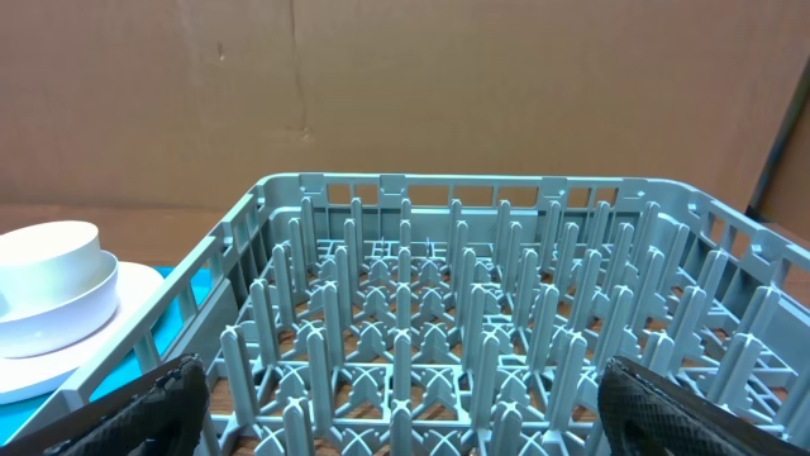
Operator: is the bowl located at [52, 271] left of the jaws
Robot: yes
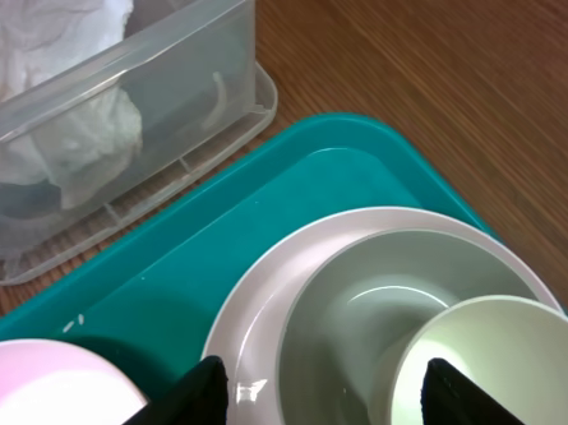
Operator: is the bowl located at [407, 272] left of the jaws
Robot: no
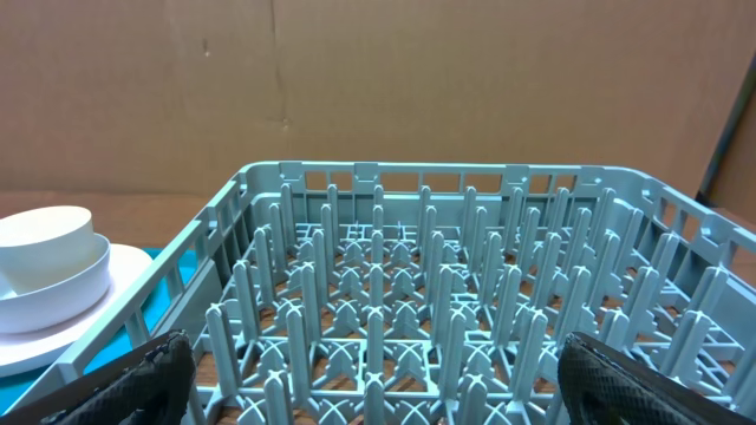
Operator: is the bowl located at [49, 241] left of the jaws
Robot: yes
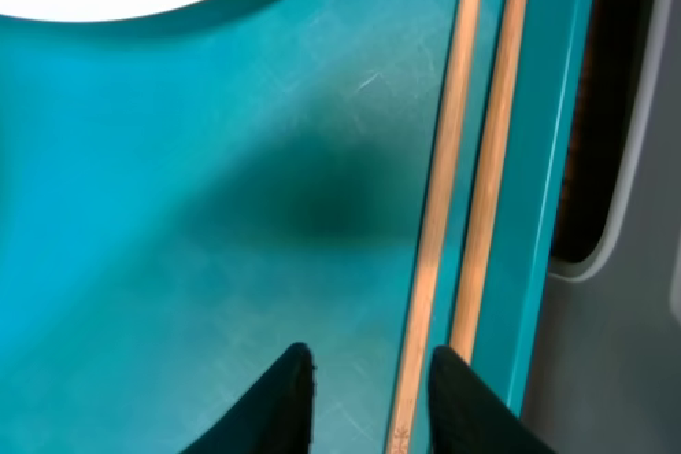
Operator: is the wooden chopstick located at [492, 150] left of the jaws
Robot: no
